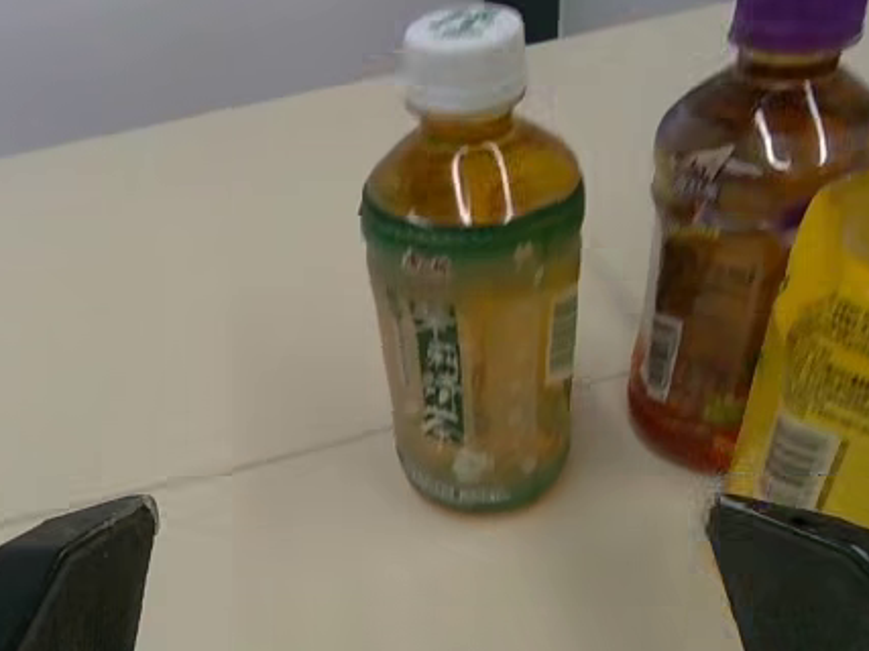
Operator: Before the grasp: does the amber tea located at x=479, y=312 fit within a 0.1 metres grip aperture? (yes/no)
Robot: Yes.
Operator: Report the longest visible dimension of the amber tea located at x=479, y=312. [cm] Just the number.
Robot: 15.3
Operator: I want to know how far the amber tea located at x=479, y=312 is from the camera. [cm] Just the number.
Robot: 22.0
